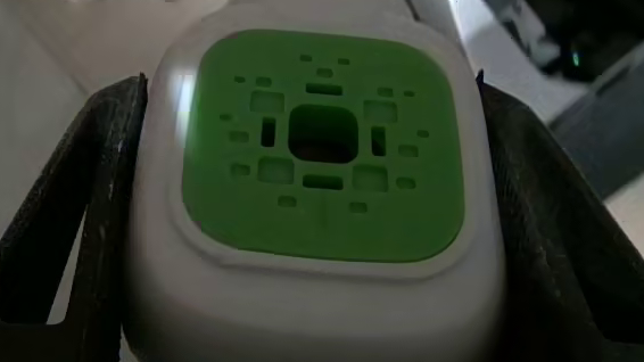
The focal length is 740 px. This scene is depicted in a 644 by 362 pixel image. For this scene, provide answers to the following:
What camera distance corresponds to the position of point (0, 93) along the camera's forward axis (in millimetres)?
1292

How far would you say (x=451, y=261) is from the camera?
8.2 cm

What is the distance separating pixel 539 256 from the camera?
84 millimetres

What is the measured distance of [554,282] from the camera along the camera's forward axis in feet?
0.27

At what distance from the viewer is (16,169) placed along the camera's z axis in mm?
1345
